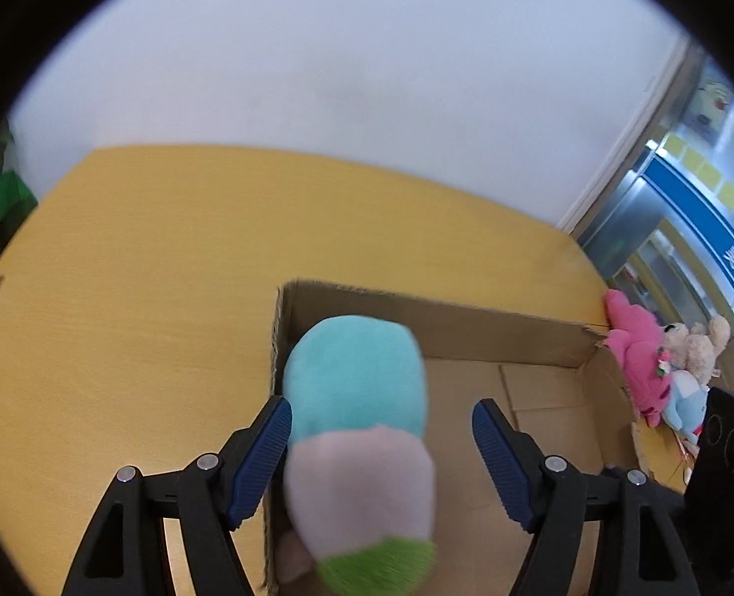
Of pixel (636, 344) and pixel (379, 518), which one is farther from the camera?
pixel (636, 344)
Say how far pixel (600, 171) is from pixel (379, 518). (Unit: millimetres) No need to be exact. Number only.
984
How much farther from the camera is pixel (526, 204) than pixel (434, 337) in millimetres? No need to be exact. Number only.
443
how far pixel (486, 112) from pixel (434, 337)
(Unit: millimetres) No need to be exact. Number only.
527
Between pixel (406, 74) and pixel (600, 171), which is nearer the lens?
pixel (406, 74)
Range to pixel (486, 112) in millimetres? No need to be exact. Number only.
523
